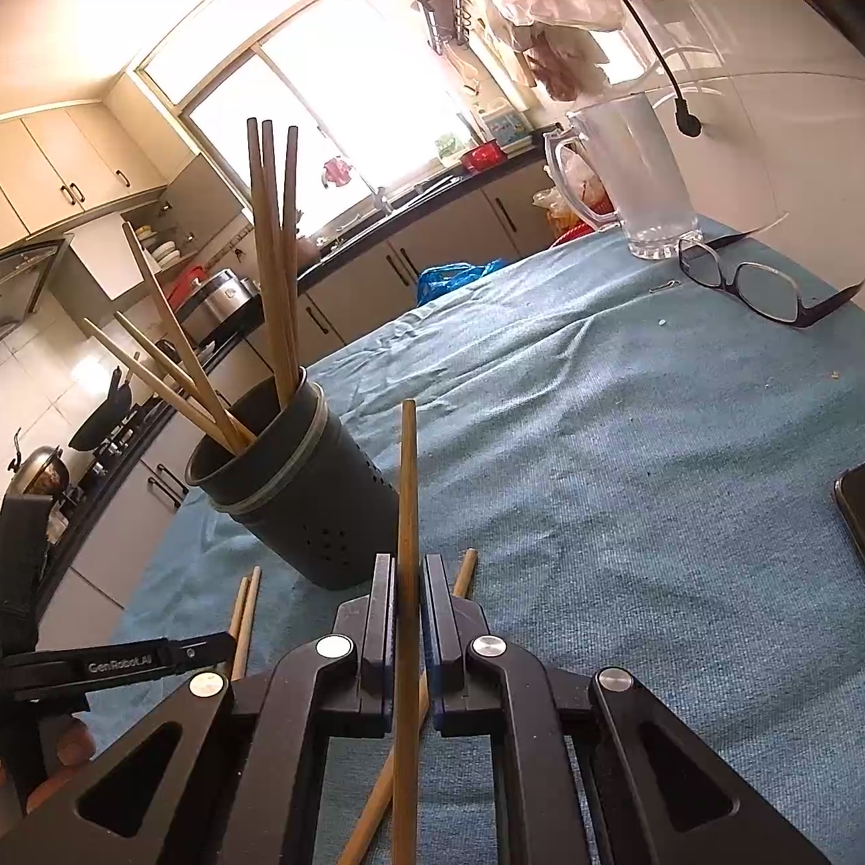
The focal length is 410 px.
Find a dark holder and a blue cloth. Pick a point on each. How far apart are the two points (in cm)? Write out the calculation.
Dark holder: at (307, 491), depth: about 18.3 cm
Blue cloth: at (635, 454), depth: about 17.1 cm
Difference in the image plane: about 15.5 cm
Depth difference = 18.3 - 17.1 = 1.2 cm
Total distance = sqrt(difference in the image plane^2 + depth difference^2) = sqrt(15.5^2 + 1.2^2) = 15.5 cm
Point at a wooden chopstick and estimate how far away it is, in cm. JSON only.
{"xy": [376, 806], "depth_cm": 11.3}
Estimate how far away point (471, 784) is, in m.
0.11
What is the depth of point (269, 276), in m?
0.15
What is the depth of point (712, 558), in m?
0.12
